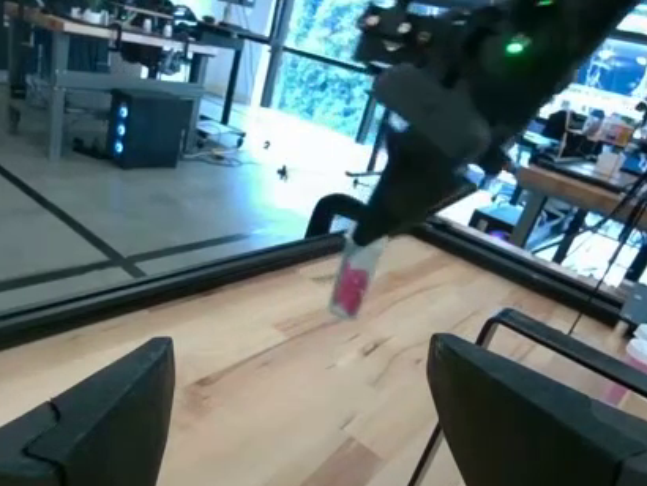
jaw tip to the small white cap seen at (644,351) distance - 14.8in
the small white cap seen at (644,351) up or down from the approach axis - down
